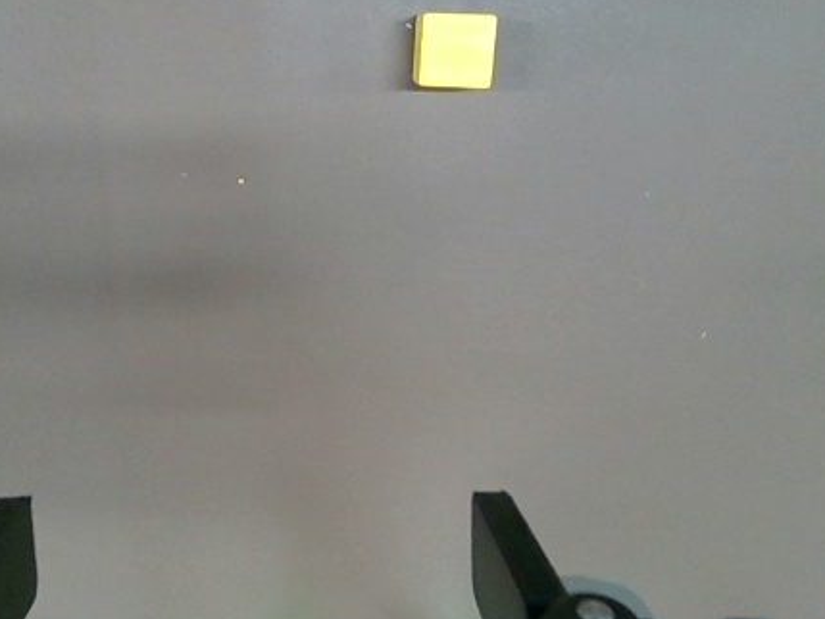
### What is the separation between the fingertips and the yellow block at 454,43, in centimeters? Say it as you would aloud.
forty-one centimetres

